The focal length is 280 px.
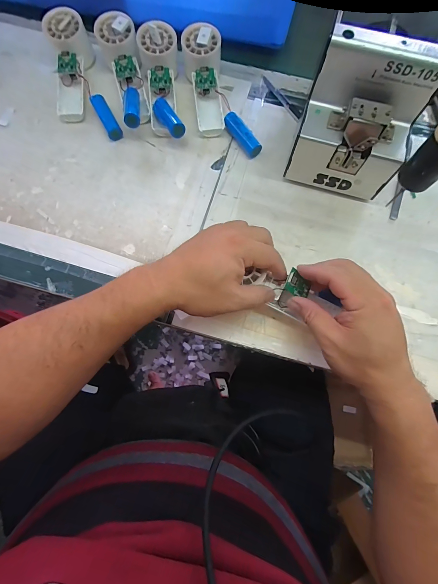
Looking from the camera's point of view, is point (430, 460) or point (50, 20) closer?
point (430, 460)

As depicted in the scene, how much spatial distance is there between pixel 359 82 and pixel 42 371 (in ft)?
1.39

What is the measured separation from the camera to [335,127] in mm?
320

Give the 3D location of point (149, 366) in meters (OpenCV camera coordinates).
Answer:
(-0.257, 0.272, 1.018)

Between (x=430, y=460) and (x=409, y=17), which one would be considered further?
(x=409, y=17)

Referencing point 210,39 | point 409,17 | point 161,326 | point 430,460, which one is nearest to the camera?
point 430,460

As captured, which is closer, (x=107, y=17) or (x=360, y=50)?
(x=360, y=50)

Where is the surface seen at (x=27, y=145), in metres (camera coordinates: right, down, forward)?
(-0.281, -0.214, 0.406)

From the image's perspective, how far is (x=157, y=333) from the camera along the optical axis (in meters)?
1.04

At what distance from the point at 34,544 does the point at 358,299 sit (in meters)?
0.32

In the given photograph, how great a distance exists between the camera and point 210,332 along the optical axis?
13.39 inches

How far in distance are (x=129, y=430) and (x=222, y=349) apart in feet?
2.25

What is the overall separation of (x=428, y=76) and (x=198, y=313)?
32.9 cm

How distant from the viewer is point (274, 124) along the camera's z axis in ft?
1.39

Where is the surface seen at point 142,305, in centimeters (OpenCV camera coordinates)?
(-7.0, 1.2, 25.5)

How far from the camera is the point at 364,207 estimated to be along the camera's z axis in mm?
387

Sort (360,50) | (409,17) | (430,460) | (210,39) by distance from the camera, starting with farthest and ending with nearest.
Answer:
1. (210,39)
2. (409,17)
3. (360,50)
4. (430,460)

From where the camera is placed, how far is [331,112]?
12.86 inches

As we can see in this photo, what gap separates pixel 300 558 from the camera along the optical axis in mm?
268

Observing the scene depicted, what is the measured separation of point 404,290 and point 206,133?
1.142ft

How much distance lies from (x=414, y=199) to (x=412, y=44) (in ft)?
0.60

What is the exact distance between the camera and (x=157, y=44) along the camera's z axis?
40.1cm

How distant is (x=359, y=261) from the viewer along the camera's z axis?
14.25 inches
